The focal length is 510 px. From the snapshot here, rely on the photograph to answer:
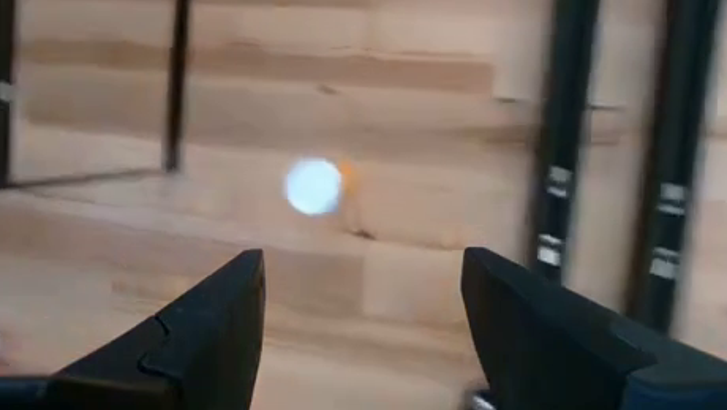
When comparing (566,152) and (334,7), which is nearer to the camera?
(566,152)

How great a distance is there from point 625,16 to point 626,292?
15.0 cm

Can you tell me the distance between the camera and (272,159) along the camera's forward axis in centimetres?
32.1

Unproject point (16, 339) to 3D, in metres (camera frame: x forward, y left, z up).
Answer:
(0.353, 0.251, -0.097)

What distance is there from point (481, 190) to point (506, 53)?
0.081 m

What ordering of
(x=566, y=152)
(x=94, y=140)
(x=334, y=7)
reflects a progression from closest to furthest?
(x=566, y=152) → (x=334, y=7) → (x=94, y=140)

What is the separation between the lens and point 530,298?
0.274 feet

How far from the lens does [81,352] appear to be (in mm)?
348

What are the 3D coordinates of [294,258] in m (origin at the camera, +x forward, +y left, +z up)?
(0.324, 0.044, -0.034)

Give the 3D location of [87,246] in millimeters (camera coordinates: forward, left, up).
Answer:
(341, 191, -29)

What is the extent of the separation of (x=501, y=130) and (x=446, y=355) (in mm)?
138

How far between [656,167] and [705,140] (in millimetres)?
31

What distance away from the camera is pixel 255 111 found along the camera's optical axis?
320mm

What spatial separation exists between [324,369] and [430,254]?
100 mm

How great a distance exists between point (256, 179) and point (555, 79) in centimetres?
18.4

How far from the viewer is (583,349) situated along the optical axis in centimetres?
6.9

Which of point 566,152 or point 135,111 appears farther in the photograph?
point 135,111

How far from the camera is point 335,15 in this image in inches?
12.15

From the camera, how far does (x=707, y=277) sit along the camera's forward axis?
0.294m

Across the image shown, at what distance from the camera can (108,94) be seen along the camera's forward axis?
0.330 m

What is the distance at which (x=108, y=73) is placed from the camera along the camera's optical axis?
329 mm

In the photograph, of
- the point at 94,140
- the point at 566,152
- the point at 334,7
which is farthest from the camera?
the point at 94,140
